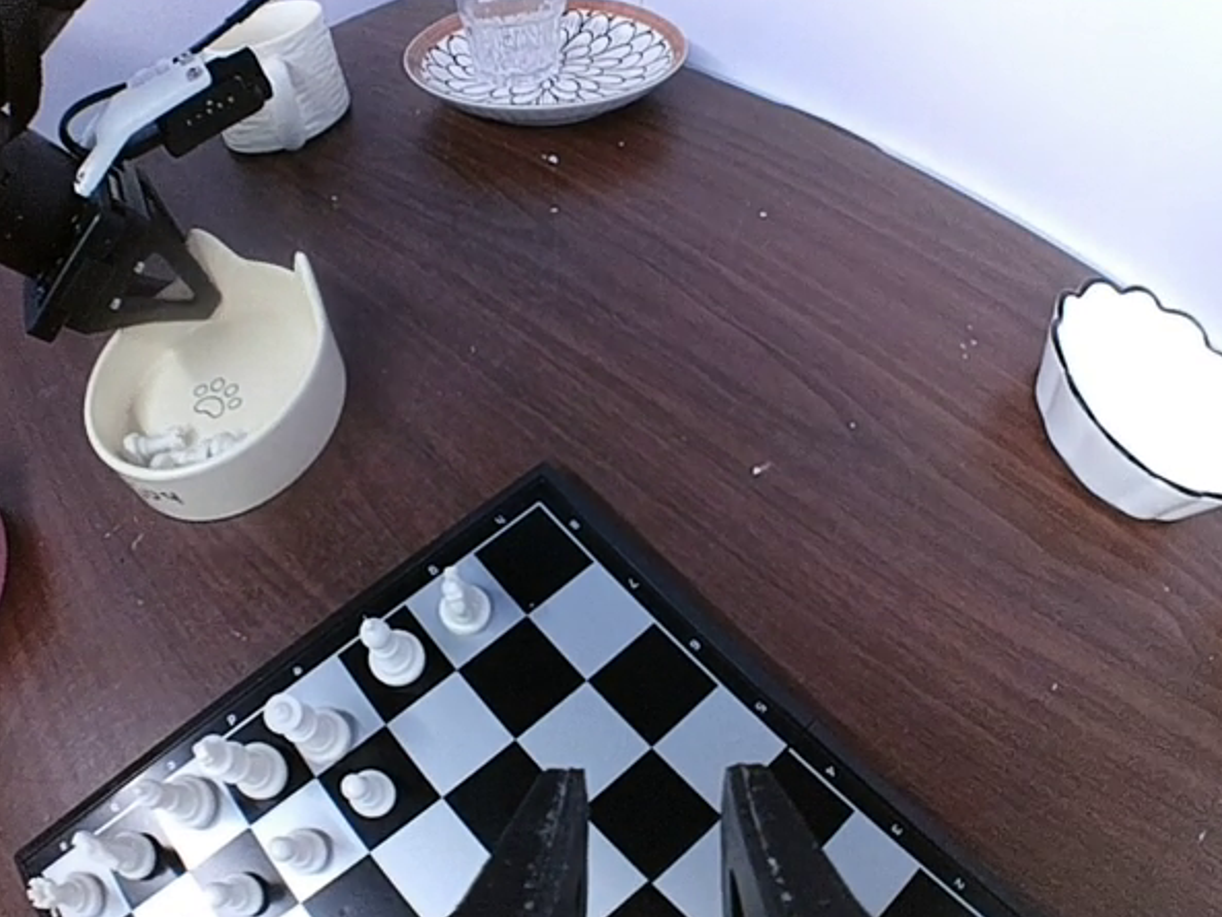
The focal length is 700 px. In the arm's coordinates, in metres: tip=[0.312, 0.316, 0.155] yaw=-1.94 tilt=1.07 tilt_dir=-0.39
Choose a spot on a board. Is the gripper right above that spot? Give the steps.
Board: pixel (604, 672)
Where the gripper would land: (638, 846)
Error right in the image ~ -0.011 m
Error up in the image ~ 0.059 m
Image right, in the arm's axes = (cos(yaw), sin(yaw)) = (cos(-1.94), sin(-1.94)) = (-0.361, -0.933)
Image up, in the arm's axes = (-sin(yaw), cos(yaw)) = (0.933, -0.361)
Move = error right * image right + error up * image up = -0.011 * (-0.361, -0.933) + 0.059 * (0.933, -0.361) = (0.059, -0.011) m
Target = tip + move = (0.312, 0.316) + (0.059, -0.011) = (0.371, 0.305) m
Length of the move = sqrt(0.059**2 + (-0.011)**2) = 0.060 m
Lined up (within 0.02 m)? 0.060 >= 0.02, so no
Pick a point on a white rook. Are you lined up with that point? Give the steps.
White rook: pixel (256, 769)
Where the gripper would land: (638, 846)
Error right in the image ~ -0.124 m
Error up in the image ~ 0.011 m
Image right, in the arm's axes = (cos(yaw), sin(yaw)) = (cos(-1.94), sin(-1.94)) = (-0.361, -0.933)
Image up, in the arm's axes = (-sin(yaw), cos(yaw)) = (0.933, -0.361)
Move = error right * image right + error up * image up = -0.124 * (-0.361, -0.933) + 0.011 * (0.933, -0.361) = (0.055, 0.112) m
Target = tip + move = (0.312, 0.316) + (0.055, 0.112) = (0.367, 0.428) m
Length of the move = sqrt(0.055**2 + 0.112**2) = 0.125 m
Lined up (within 0.02 m)? 0.125 >= 0.02, so no
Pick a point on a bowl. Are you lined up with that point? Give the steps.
Bowl: pixel (1150, 419)
Where the gripper would land: (638, 846)
Error right in the image ~ 0.282 m
Error up in the image ~ 0.181 m
Image right, in the arm's axes = (cos(yaw), sin(yaw)) = (cos(-1.94), sin(-1.94)) = (-0.361, -0.933)
Image up, in the arm's axes = (-sin(yaw), cos(yaw)) = (0.933, -0.361)
Move = error right * image right + error up * image up = 0.282 * (-0.361, -0.933) + 0.181 * (0.933, -0.361) = (0.067, -0.328) m
Target = tip + move = (0.312, 0.316) + (0.067, -0.328) = (0.379, -0.012) m
Length of the move = sqrt(0.067**2 + (-0.328)**2) = 0.335 m
Lined up (within 0.02 m)? 0.335 >= 0.02, so no
